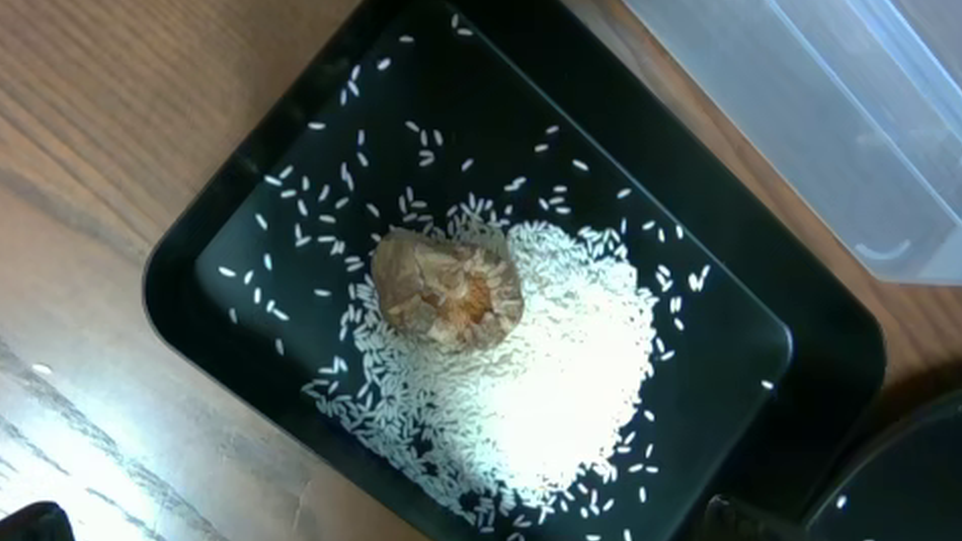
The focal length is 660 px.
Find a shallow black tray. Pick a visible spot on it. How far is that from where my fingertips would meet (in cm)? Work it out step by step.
Where the fingertips would meet: pixel (379, 533), depth ≈ 9.5 cm
Shallow black tray: pixel (778, 327), depth ≈ 31.8 cm
Forward = object depth − fingertip depth = 31.8 − 9.5 = 22.3 cm
Right of the fingertips ≈ 19.2 cm
Down from the fingertips ≈ -2.1 cm
Total distance = √(forward² + right² + down²) = √(22.3² + 19.2² + (-2.1)²) = 29.5 cm
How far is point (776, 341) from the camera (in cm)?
31.8
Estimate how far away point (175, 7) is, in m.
0.25
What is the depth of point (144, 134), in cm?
25.3
